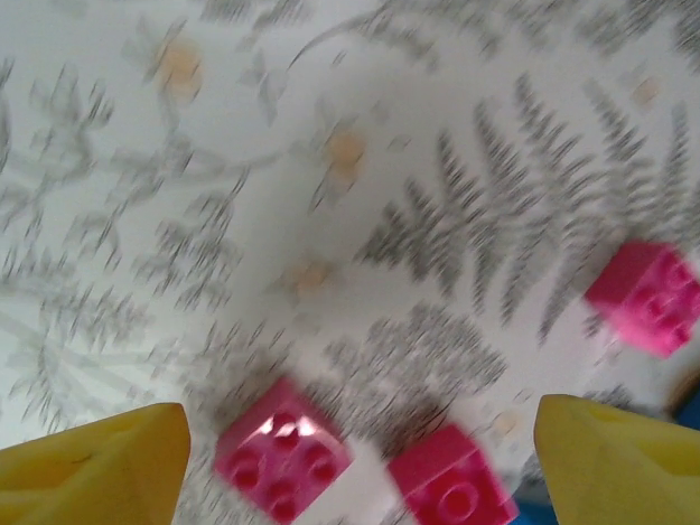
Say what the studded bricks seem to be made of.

They seem to be made of shiny plastic.

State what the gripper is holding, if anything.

The gripper doesn't appear to be holding anything.

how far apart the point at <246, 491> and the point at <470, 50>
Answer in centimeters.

Approx. 16.5cm

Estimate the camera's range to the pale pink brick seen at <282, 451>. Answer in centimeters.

Approx. 13.5cm

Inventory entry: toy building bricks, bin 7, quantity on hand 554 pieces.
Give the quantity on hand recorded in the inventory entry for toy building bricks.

The quantity on hand is 554 pieces.

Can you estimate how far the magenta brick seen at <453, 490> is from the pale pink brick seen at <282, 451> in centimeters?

Approx. 5.9cm

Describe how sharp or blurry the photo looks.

The photo is soft and somewhat blurry.

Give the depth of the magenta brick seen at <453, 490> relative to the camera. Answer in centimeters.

Approx. 14.4cm

